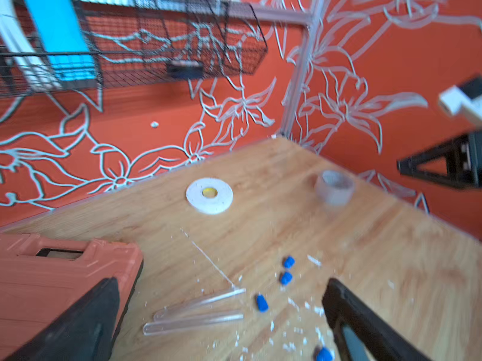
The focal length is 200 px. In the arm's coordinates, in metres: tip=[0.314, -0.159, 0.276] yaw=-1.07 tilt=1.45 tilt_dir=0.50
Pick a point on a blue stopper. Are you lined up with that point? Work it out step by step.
Blue stopper: pixel (262, 303)
Spot straight below the gripper: below the picture
Offset right in the picture ≈ 0.074 m
Offset up in the picture ≈ 0.114 m
Picture right, in the arm's axes = (cos(yaw), sin(yaw)) = (cos(-1.07), sin(-1.07)) = (0.480, -0.877)
Picture up, in the arm's axes = (-sin(yaw), cos(yaw)) = (0.877, 0.480)
Move = offset right × picture right + offset up × picture up = 0.074 × (0.480, -0.877) + 0.114 × (0.877, 0.480) = (0.135, -0.010) m
Target = tip + move = (0.314, -0.159) + (0.135, -0.010) = (0.449, -0.169) m
Distance to move = √(0.135² + (-0.010)²) = 0.135 m
Lined up (within 0.02 m)? 0.135 ≥ 0.02, so no
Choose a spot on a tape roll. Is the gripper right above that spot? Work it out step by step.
Tape roll: pixel (210, 193)
Spot straight below the gripper: below the picture
Offset right in the picture ≈ -0.025 m
Offset up in the picture ≈ 0.366 m
Picture right, in the arm's axes = (cos(yaw), sin(yaw)) = (cos(-1.07), sin(-1.07)) = (0.480, -0.877)
Picture up, in the arm's axes = (-sin(yaw), cos(yaw)) = (0.877, 0.480)
Move = offset right × picture right + offset up × picture up = -0.025 × (0.480, -0.877) + 0.366 × (0.877, 0.480) = (0.309, 0.198) m
Target = tip + move = (0.314, -0.159) + (0.309, 0.198) = (0.623, 0.039) m
Distance to move = √(0.309² + 0.198²) = 0.367 m
Lined up (within 0.02 m)? 0.367 ≥ 0.02, so no
